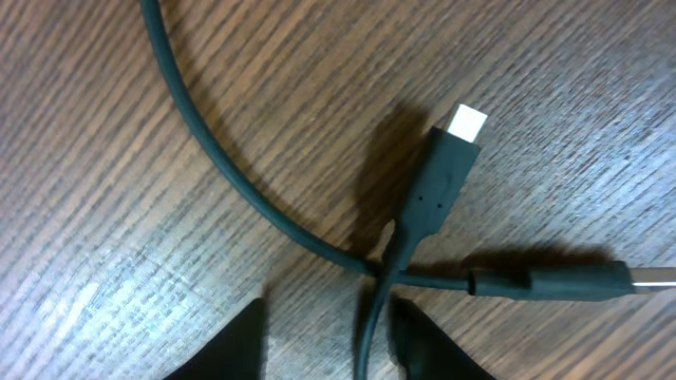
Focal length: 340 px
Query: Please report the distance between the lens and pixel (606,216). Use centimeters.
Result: approximately 9.1 cm
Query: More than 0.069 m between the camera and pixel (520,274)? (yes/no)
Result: yes
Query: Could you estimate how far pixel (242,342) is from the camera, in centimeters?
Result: approximately 7.0 cm
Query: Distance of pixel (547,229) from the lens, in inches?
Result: approximately 3.6 in
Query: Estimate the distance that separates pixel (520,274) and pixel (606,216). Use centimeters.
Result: approximately 3.0 cm
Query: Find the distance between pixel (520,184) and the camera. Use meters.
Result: approximately 0.090 m
